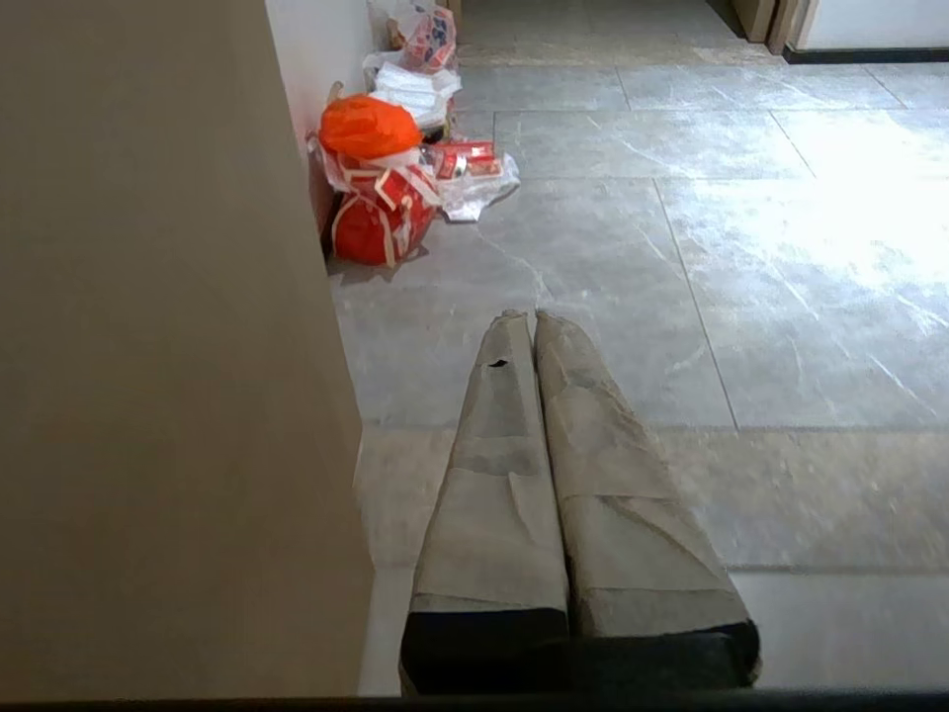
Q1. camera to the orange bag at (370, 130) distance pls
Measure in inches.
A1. About 47.0 inches

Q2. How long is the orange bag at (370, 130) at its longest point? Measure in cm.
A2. About 19.2 centimeters

